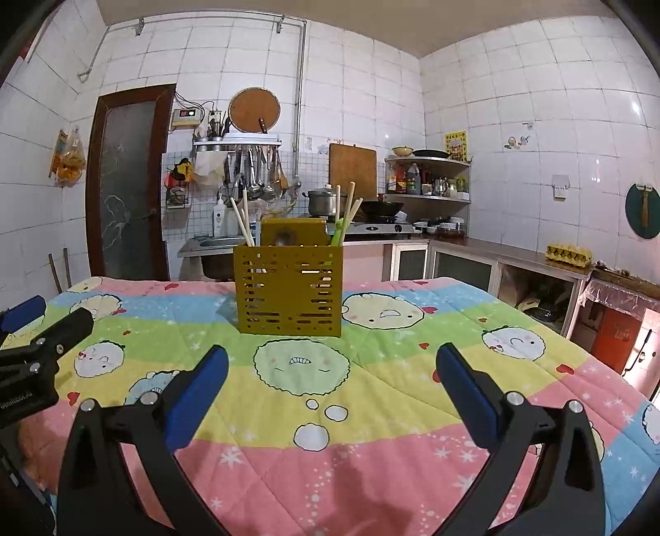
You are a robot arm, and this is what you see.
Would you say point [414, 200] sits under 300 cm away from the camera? yes
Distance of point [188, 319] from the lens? about 37.0 cm
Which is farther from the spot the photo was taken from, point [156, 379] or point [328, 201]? point [328, 201]
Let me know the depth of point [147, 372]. about 22.7 cm
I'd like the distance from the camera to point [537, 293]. about 117.6 cm
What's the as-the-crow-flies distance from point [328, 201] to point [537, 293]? about 143.1 cm
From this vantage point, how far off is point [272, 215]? about 163.7 cm
